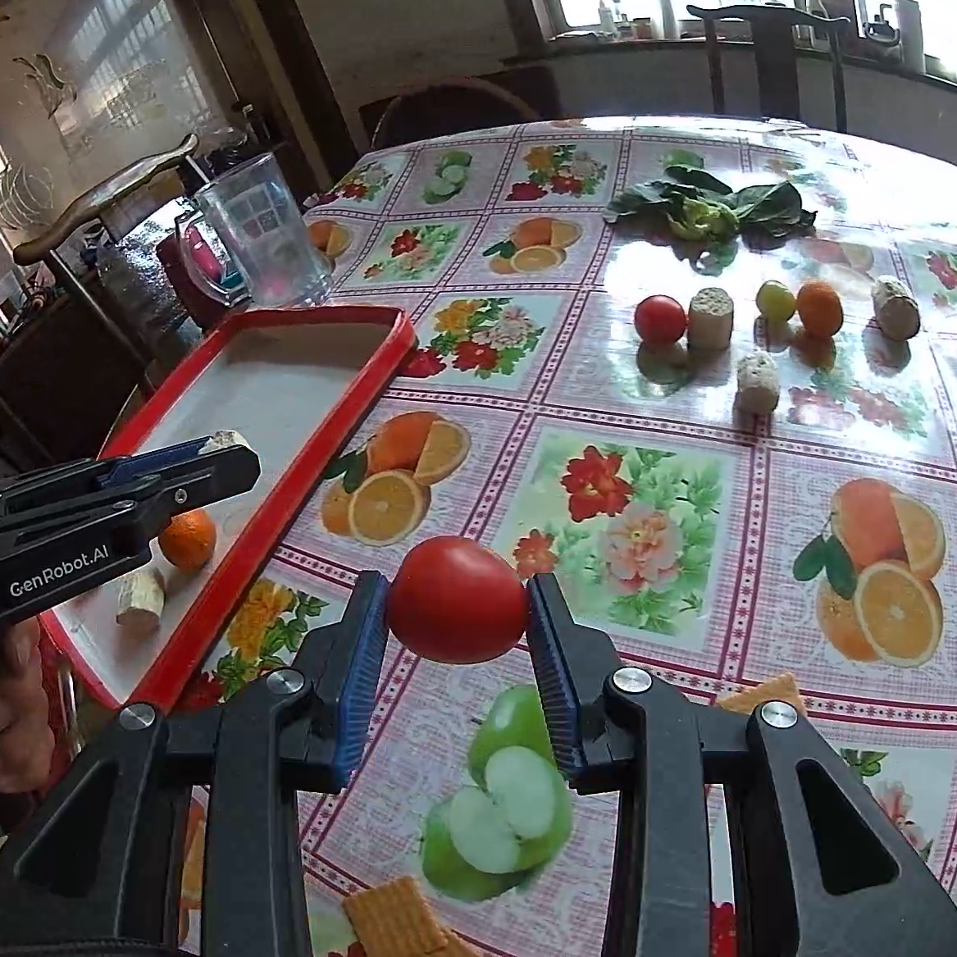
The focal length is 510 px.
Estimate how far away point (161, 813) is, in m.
0.052
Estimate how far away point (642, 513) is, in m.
0.212
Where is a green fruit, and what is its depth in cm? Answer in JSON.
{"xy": [515, 722], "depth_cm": 16.8}
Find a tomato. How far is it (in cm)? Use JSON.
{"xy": [456, 603], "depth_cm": 10.8}
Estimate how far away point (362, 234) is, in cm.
50.4
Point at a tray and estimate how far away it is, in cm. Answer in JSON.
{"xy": [297, 392], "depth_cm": 35.1}
